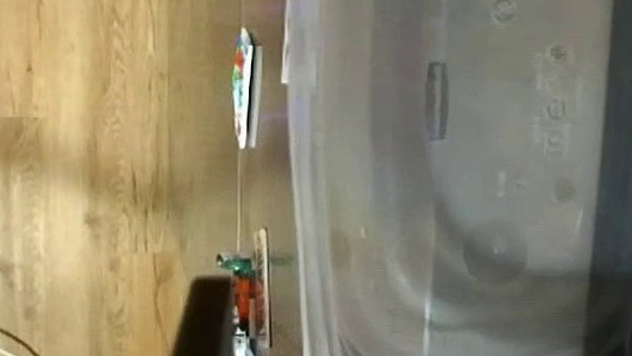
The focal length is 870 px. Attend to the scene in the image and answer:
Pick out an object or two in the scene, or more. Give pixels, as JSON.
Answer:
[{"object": "clear oblong plastic bowl", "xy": [545, 138]}]

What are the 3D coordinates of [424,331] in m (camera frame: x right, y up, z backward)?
(0.038, -0.055, -0.309)

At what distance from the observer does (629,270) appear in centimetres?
32.4

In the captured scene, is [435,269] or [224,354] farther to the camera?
[435,269]

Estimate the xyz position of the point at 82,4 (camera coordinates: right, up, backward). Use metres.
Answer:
(-0.486, 0.361, -1.826)

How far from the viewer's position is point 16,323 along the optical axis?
6.122 feet

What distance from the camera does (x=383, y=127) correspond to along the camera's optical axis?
0.309 meters

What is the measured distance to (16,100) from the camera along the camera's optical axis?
5.958 ft

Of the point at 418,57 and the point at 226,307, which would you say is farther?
the point at 418,57

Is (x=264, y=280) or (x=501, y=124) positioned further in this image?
(x=264, y=280)

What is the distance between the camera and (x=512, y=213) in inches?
12.52

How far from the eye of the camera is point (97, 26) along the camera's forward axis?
183.6 cm

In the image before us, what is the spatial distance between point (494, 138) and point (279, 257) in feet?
1.114

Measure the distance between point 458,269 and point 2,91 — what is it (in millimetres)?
1664

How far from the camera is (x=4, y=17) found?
1.795m

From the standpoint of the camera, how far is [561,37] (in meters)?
0.315

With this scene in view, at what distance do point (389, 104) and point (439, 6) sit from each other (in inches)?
1.47

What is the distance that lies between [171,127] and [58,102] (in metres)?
0.241
